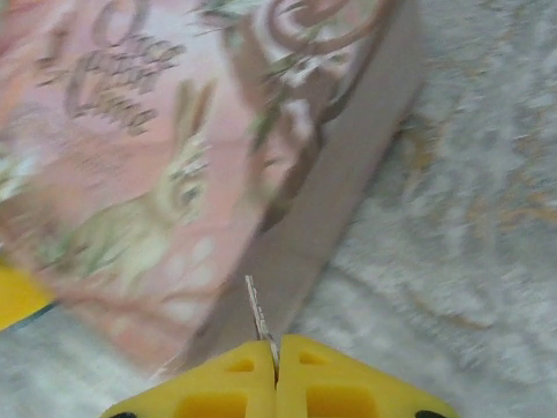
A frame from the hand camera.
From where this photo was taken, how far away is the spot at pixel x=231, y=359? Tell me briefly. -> Maybe 8.3 centimeters.
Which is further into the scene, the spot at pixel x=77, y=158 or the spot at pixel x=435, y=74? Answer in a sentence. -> The spot at pixel x=435, y=74 is further.
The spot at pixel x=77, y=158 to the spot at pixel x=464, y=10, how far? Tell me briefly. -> About 20.8 centimeters, straight-line.
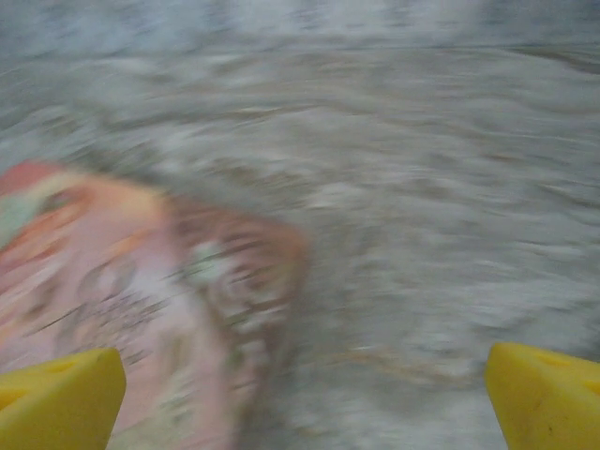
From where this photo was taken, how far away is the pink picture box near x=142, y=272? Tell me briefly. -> Maybe 22.3 centimeters.
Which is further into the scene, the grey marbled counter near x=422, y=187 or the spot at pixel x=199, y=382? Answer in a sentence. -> The grey marbled counter near x=422, y=187 is further.
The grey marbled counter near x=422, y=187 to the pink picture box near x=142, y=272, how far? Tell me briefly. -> About 25.4 centimeters, straight-line.
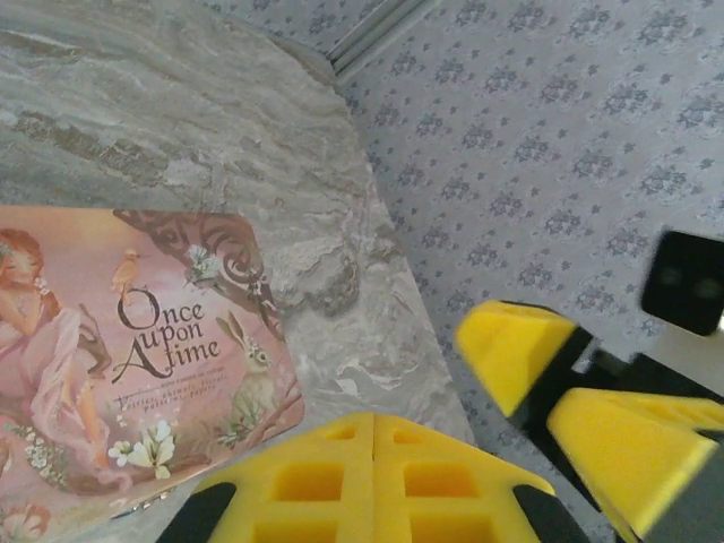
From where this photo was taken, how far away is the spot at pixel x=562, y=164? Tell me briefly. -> Maybe 62.5 centimeters.
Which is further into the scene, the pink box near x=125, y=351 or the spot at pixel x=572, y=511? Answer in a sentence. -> The spot at pixel x=572, y=511 is further.
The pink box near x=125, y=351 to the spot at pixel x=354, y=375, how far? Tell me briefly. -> About 30.8 centimeters, straight-line.
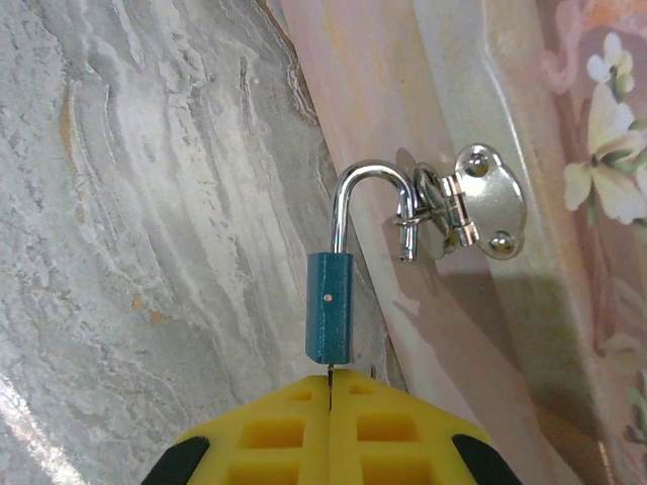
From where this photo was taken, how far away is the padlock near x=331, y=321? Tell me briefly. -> Maybe 8.6 centimeters.
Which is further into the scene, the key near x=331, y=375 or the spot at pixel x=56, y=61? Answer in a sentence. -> The spot at pixel x=56, y=61 is further.
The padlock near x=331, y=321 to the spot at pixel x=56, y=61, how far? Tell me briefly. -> About 11.3 centimeters, straight-line.
